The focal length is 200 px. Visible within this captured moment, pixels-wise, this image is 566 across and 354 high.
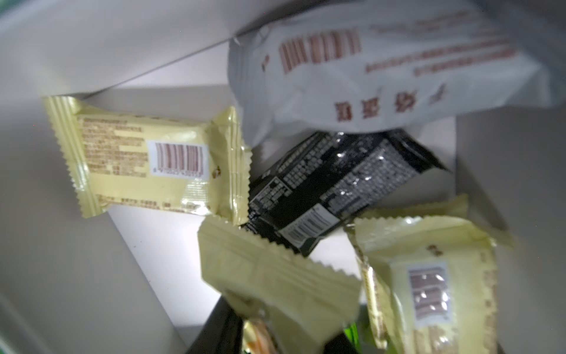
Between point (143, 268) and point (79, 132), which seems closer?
point (79, 132)

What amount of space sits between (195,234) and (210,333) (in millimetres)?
63

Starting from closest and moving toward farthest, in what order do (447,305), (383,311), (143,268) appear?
(447,305) < (383,311) < (143,268)

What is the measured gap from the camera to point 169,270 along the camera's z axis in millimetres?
127

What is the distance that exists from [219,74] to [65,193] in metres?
0.092

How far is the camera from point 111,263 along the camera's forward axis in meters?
0.110

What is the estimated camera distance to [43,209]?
0.284ft

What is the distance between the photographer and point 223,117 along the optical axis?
0.086 meters

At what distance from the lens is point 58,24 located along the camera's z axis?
42 millimetres

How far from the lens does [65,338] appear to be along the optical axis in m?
0.084

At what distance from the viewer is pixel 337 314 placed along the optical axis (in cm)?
6.0

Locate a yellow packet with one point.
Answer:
[275, 275]

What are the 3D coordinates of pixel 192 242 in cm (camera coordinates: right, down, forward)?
(-4.9, 3.9, 11.9)

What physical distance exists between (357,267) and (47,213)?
15.4 cm

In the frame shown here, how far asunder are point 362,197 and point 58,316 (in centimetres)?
13.6

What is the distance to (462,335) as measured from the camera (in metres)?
0.080

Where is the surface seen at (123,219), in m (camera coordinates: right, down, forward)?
(-0.089, 0.025, 0.117)
